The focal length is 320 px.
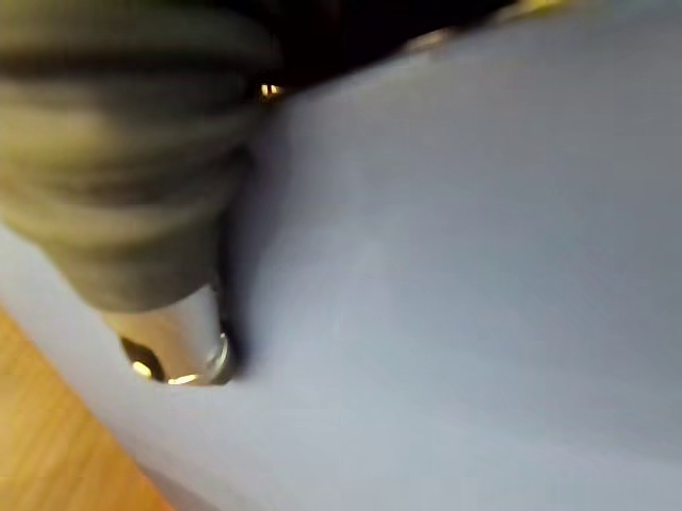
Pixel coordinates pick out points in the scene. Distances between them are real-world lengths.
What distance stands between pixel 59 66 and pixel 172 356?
0.091m

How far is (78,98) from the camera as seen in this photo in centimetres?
7.9

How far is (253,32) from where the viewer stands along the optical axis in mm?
63

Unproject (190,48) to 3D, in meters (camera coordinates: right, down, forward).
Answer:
(-0.035, -0.055, 0.080)

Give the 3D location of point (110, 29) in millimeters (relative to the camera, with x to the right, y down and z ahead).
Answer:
(-49, -53, 71)

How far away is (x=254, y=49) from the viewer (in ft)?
0.215

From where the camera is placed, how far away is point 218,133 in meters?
0.081

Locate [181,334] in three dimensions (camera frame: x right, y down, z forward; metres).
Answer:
(-0.051, 0.023, 0.110)

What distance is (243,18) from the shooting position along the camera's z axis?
63 millimetres

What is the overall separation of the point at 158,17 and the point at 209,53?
2.6 centimetres

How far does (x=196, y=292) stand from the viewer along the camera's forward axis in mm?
100

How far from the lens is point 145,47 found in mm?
77

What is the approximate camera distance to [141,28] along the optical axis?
74mm

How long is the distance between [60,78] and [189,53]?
1.25 inches

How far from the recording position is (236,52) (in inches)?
2.52
